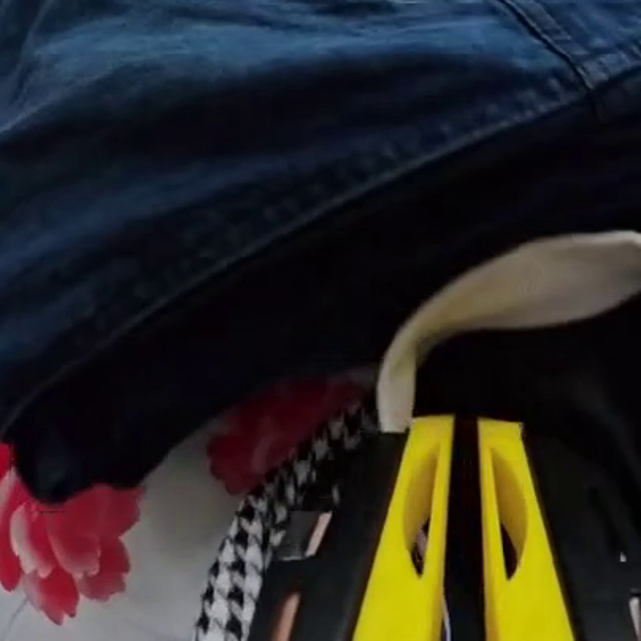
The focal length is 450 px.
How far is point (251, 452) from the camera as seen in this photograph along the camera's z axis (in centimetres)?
17.3

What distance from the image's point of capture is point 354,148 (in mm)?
90

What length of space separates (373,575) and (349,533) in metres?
0.011

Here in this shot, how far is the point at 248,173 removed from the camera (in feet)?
0.300

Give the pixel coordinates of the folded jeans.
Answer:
(341, 76)

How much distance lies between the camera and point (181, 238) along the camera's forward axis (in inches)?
3.70

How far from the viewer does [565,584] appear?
0.060 metres

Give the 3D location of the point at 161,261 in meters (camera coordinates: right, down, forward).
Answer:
(-0.034, -0.013, 0.095)

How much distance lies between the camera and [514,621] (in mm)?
56

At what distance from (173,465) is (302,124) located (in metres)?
0.144

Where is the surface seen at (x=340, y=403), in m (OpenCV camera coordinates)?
(0.007, 0.031, 0.168)

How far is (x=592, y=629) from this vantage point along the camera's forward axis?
5.0 cm

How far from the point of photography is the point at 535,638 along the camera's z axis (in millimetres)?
52

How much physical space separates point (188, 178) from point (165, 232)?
1.1 cm
